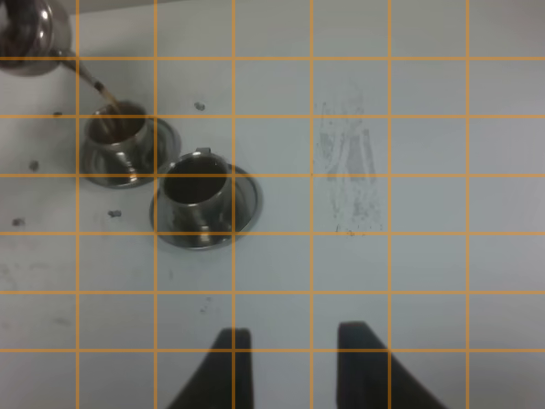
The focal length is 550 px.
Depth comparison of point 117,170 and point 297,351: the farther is point 117,170.
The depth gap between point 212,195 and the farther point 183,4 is 26 cm.
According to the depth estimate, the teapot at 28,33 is 40 cm from the camera.
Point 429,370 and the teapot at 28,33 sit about 37 cm from each other.
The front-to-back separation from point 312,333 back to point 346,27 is 24 cm.
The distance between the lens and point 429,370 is 37 cm.
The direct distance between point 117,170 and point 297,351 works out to 24 cm.
